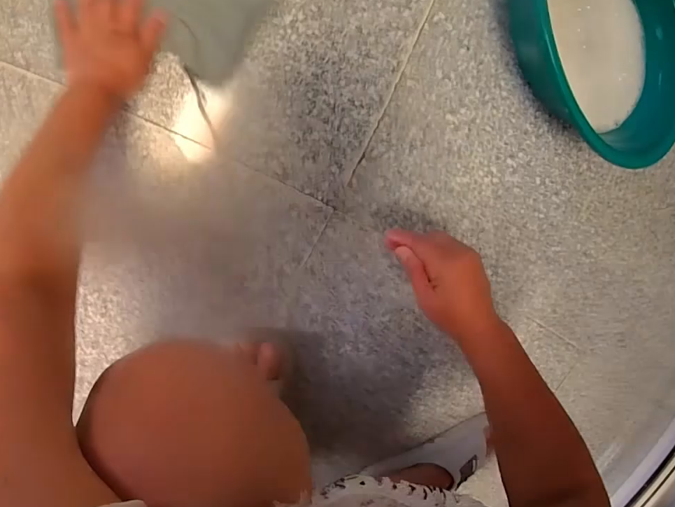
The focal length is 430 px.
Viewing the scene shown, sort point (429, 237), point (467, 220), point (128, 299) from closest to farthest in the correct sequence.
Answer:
point (429, 237) < point (128, 299) < point (467, 220)

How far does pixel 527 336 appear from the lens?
701 mm

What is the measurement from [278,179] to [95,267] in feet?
0.85

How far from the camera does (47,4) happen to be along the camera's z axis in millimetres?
361

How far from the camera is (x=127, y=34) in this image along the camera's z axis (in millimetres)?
374

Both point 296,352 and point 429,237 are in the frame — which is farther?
point 296,352

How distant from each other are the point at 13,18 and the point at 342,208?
0.48 meters

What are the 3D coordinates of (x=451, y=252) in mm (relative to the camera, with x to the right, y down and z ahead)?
(125, 0, 455)

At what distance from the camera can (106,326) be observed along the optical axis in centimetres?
51.6

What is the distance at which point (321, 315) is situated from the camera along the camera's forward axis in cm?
58.0

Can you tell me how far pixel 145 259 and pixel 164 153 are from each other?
0.449 ft

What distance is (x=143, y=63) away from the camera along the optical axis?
0.39 meters

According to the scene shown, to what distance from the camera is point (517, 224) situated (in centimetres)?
60.9

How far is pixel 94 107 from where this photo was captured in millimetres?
318

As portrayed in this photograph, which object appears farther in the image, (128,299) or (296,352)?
(296,352)

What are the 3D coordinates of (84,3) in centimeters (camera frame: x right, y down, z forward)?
(-26.8, -29.1, 36.7)

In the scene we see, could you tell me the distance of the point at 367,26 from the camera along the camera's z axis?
1.523ft

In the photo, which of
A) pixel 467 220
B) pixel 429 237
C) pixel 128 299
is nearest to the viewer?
pixel 429 237

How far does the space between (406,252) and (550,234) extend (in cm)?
33.1

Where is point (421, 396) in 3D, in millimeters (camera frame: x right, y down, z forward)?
(150, 230, 679)

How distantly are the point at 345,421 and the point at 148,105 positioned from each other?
21.49 inches

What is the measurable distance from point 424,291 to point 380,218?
14.2 cm
